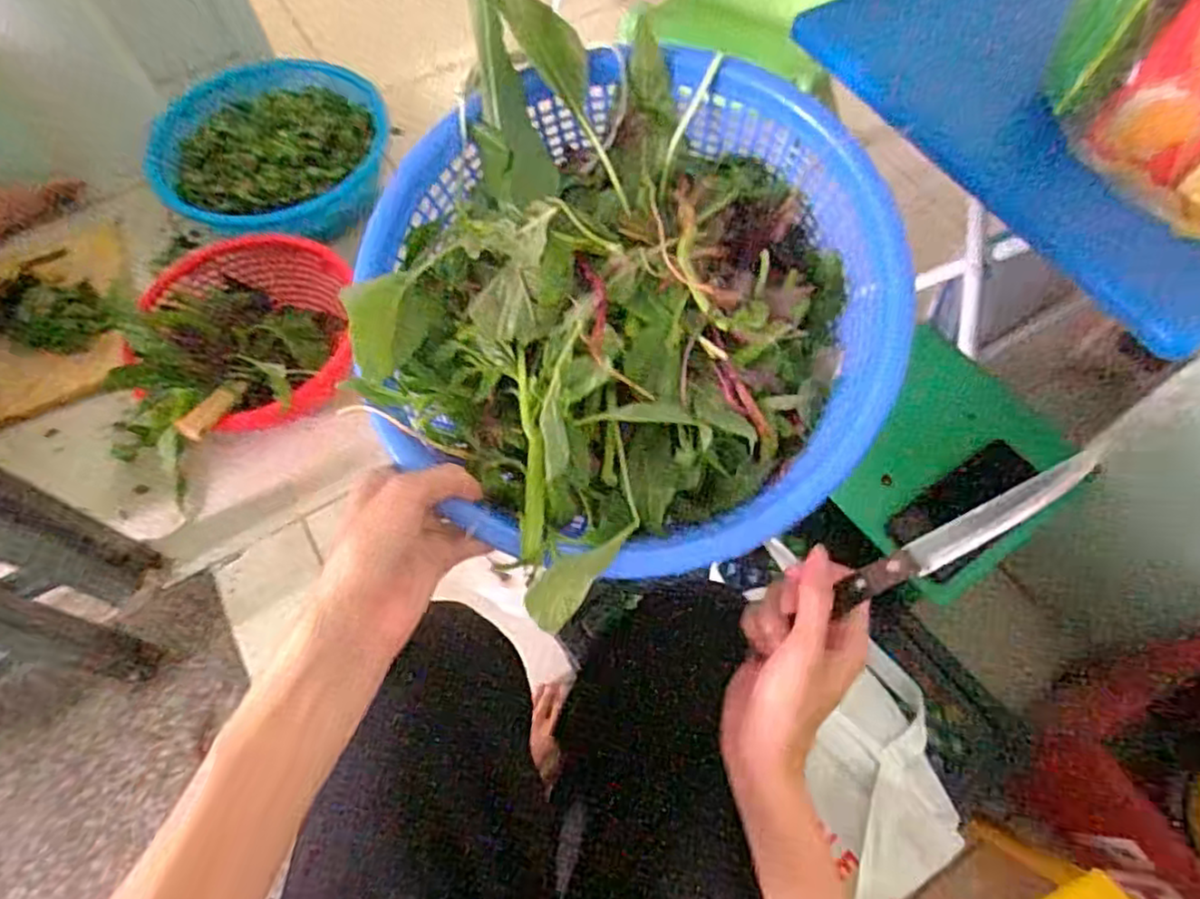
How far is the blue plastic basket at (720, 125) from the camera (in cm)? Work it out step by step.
Edges: (354, 278), (914, 278)
Actual size ≈ 34.4 cm
Size in the image = 914 - 354 = 560 px
Focal length ≈ 690 px
Distance = focal length × actual size / size in the image = 690 × 34.4 / 560 = 42.4 cm
